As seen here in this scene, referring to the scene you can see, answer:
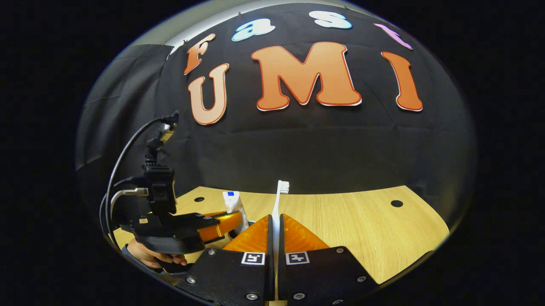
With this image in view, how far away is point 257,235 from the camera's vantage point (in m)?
0.098

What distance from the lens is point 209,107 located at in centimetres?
53.4

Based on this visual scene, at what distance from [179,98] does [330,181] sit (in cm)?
90.7

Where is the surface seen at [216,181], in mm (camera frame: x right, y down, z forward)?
(-293, 141, 638)

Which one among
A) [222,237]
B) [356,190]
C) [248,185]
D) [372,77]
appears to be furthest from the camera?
[248,185]

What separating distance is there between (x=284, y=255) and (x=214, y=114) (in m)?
0.607

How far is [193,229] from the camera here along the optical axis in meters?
0.134

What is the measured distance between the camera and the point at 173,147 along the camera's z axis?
2.287 ft

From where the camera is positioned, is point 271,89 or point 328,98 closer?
point 328,98

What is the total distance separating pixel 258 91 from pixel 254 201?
47.1cm

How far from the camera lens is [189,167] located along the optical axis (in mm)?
693

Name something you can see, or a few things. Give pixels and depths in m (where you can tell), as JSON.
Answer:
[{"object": "slim white plastic toothbrush", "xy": [278, 200]}, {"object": "light wooden bench", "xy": [361, 221], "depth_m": 0.279}, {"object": "toothpaste tube", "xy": [233, 204], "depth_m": 0.258}]

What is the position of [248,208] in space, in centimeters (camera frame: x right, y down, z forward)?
(-9.2, 21.3, 45.6)

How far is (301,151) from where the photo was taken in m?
0.457

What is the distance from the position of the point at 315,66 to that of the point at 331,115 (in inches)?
8.07

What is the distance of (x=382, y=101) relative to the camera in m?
0.298

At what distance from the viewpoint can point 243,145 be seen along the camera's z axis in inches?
20.71

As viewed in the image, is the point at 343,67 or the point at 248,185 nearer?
the point at 343,67
